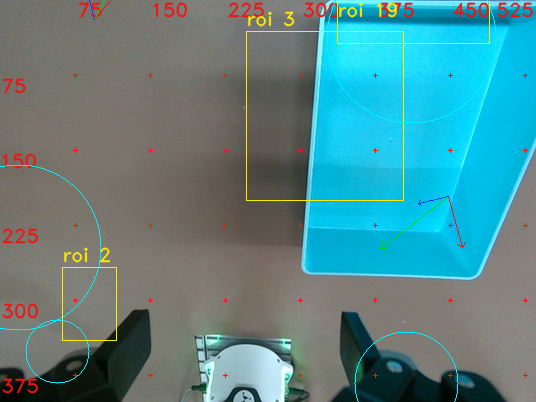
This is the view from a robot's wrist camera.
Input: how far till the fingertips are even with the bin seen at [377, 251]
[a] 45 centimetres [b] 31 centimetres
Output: b
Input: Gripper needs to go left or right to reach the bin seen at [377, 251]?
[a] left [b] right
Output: b
